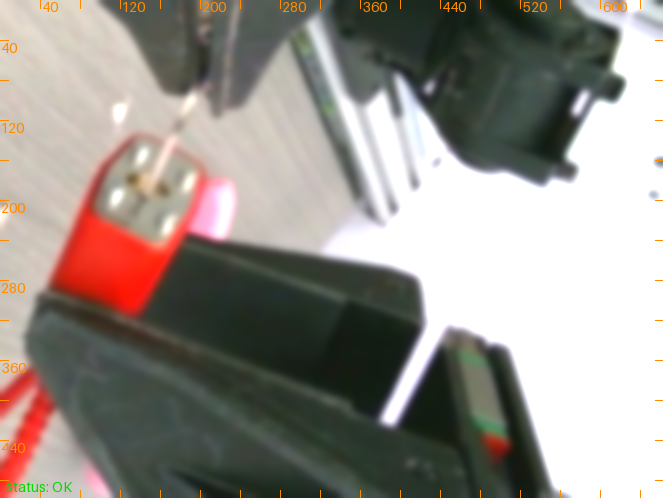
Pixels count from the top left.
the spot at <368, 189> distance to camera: 27.4 in
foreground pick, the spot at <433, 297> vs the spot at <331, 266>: the spot at <331, 266>
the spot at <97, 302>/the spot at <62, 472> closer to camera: the spot at <97, 302>
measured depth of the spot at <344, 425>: 5.9 in
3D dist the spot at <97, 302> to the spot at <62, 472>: 18.2 in
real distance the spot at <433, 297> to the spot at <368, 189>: 4.5 in
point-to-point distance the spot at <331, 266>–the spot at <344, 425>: 2.2 in
